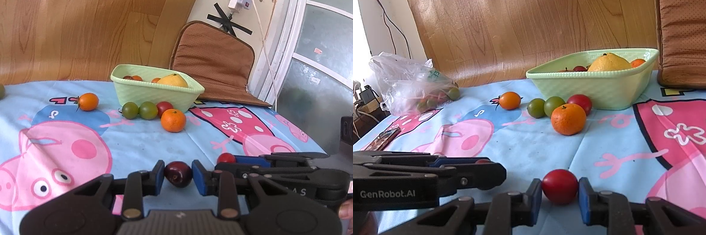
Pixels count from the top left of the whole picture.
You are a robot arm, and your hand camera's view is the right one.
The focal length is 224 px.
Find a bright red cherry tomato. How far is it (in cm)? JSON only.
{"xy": [559, 187], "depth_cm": 13.9}
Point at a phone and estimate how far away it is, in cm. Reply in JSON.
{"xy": [383, 138], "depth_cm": 38.9}
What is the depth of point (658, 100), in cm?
27.8
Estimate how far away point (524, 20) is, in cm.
50.3
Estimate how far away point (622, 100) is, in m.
0.266
